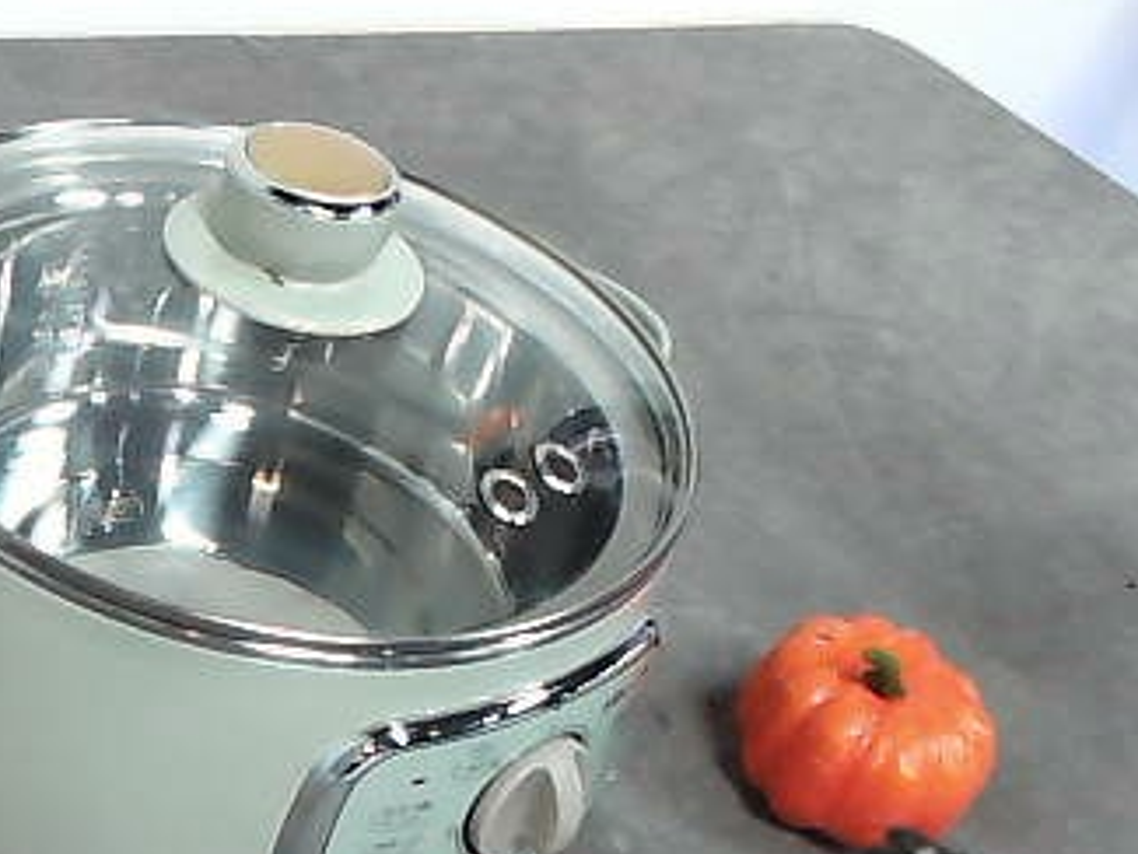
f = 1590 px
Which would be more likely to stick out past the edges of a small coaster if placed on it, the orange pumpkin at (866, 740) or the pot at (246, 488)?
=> the pot
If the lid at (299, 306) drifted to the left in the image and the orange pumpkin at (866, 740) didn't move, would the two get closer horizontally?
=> no
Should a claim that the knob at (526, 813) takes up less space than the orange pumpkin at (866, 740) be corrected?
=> no
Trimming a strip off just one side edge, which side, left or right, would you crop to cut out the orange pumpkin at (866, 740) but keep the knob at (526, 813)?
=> right
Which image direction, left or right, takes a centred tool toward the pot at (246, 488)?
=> left
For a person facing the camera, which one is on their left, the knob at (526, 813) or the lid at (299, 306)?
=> the knob
